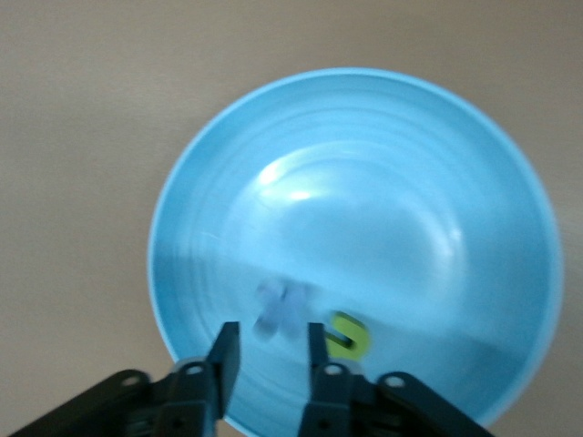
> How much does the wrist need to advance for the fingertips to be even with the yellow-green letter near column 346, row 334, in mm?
30
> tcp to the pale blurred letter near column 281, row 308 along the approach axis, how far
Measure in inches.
1.5
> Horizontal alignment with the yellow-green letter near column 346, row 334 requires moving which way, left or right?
right
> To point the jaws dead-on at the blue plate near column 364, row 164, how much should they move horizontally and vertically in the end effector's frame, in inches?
right 1.9 and up 3.6
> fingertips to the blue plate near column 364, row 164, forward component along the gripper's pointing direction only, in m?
0.033
